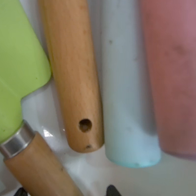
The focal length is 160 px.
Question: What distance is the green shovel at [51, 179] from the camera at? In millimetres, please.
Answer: Estimated at 82 mm.

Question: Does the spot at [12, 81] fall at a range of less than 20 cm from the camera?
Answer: Yes.

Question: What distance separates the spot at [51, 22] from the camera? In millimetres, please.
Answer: Close to 69 mm.

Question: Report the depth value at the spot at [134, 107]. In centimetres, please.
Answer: That's 6.9 cm.

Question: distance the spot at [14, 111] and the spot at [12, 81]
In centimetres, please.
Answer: Looks like 1.4 cm.

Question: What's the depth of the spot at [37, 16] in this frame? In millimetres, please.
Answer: I'd say 78 mm.

